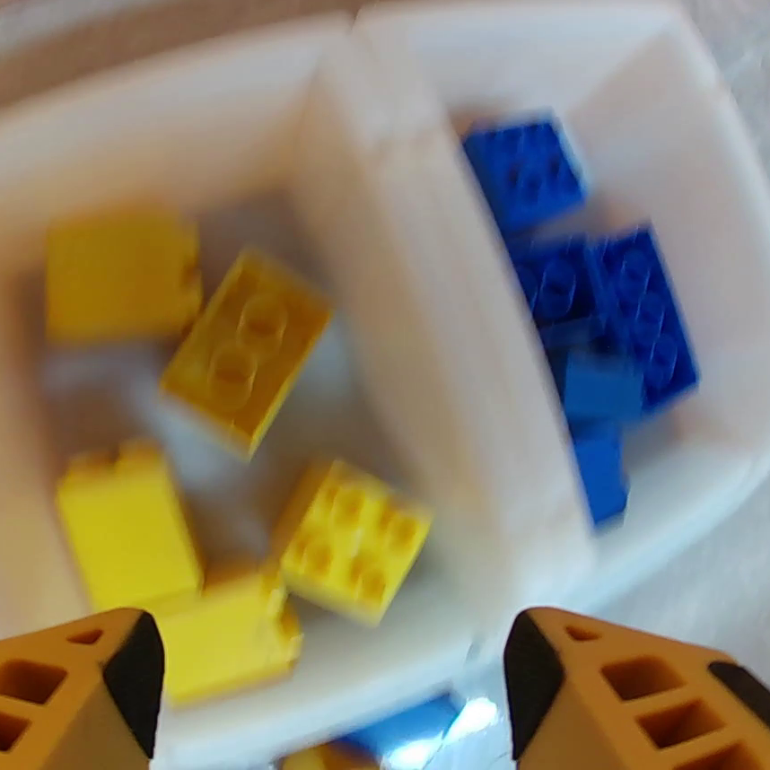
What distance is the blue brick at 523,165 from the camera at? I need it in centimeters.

16.9 centimeters

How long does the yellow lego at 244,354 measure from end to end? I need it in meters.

0.047 meters

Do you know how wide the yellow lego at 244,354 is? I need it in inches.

1.2 inches

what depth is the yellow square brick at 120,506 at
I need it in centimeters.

14.8 centimeters

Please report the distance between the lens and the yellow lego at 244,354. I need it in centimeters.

16.8 centimeters

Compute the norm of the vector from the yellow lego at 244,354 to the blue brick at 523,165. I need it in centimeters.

10.0 centimeters

